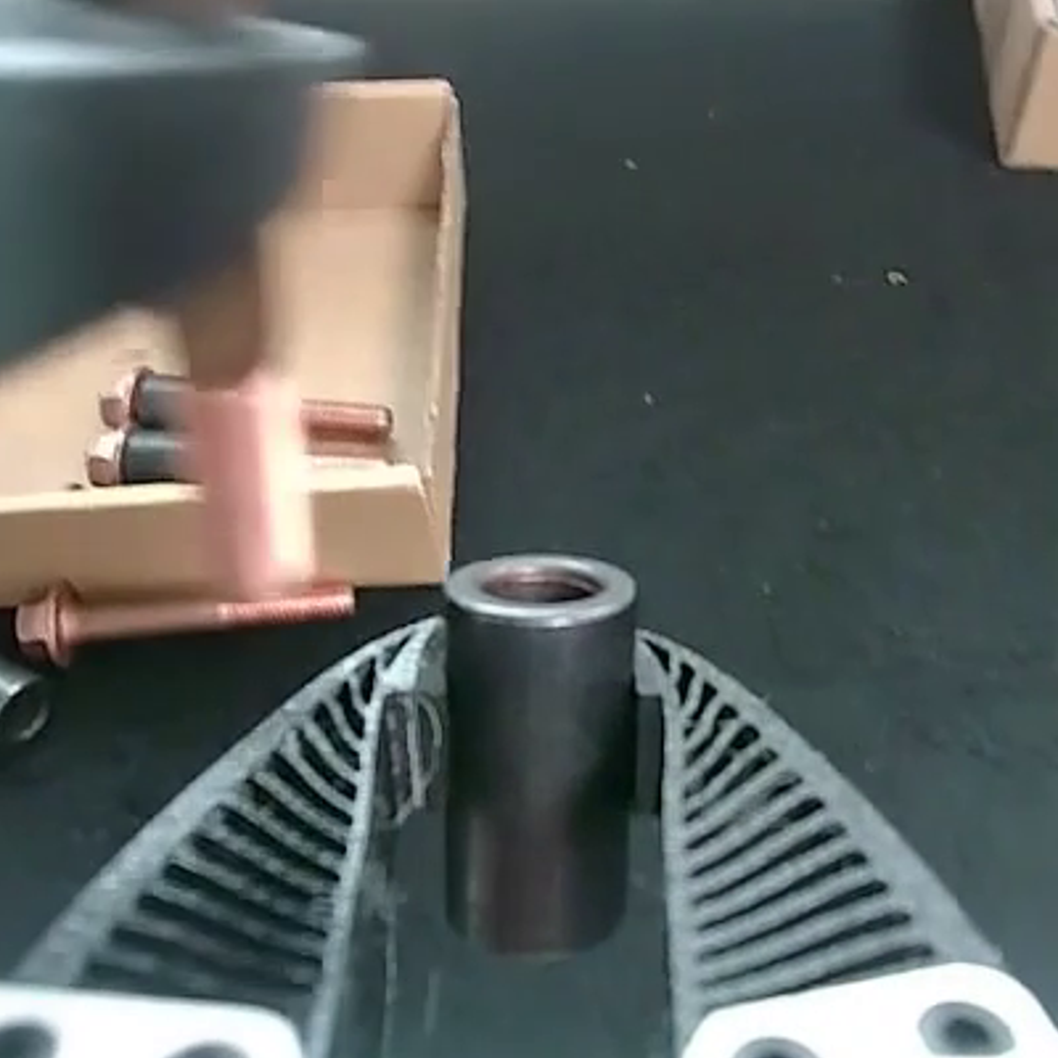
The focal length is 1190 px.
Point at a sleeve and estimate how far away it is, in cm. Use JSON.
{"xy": [538, 755], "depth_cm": 12.2}
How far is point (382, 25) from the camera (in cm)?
45.9
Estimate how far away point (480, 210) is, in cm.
38.9
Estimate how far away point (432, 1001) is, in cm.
23.6
